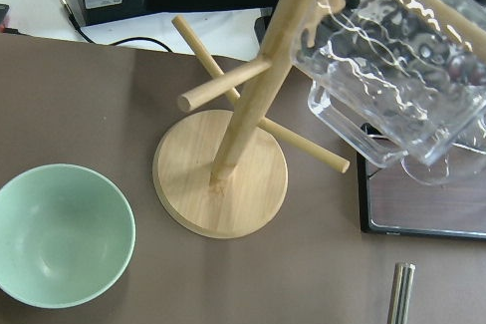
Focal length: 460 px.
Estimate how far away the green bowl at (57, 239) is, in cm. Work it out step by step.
True span: about 13.1 cm
Endpoints: (57, 164), (57, 307)
Span in the image = 307 - 164 = 143 px
Distance from the camera = focal length * true span / span in the image = 460 * 13.1 / 143 = 42.1 cm
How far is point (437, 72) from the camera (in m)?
0.219
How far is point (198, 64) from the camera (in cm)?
54.6
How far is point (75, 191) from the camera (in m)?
0.445
